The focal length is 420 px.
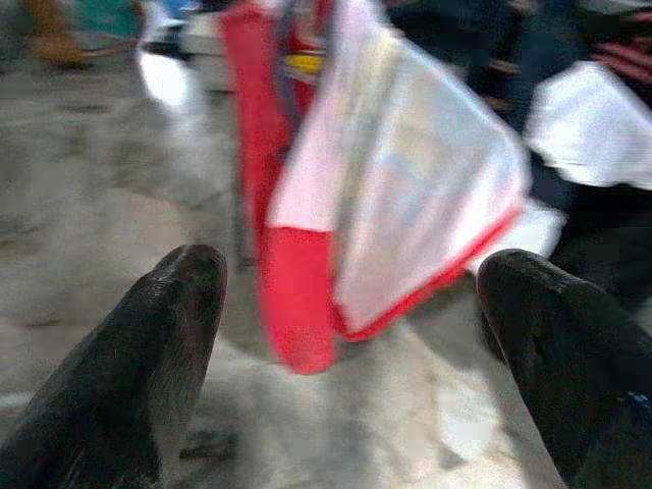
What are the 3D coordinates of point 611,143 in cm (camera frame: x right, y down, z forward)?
(25.8, -9.2, 37.9)

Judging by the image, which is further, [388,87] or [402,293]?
[402,293]

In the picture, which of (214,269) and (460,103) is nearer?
(214,269)

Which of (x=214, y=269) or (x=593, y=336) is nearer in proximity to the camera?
(x=593, y=336)

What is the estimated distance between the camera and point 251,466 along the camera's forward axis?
0.799 m

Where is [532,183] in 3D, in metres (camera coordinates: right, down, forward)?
(0.199, -0.058, 0.408)

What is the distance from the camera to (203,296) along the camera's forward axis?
8.3 centimetres

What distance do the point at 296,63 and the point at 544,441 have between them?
17.39 inches

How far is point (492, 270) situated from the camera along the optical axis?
96 millimetres

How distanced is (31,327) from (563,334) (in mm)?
1118

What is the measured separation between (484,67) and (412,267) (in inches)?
8.49

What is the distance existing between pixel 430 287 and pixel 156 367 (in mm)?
415

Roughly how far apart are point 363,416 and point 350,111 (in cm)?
69.2

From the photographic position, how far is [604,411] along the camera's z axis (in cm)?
5.9

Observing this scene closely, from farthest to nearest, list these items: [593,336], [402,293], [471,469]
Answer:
1. [471,469]
2. [402,293]
3. [593,336]

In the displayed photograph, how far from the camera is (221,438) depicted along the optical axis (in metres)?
0.823

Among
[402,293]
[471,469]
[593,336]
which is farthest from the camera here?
[471,469]

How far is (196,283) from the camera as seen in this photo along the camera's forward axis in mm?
79

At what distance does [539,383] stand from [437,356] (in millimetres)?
982

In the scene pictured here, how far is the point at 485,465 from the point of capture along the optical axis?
841 mm

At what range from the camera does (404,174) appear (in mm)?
419

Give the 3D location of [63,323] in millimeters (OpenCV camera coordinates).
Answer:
(-606, 183, 933)

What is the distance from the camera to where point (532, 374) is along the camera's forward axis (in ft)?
0.255
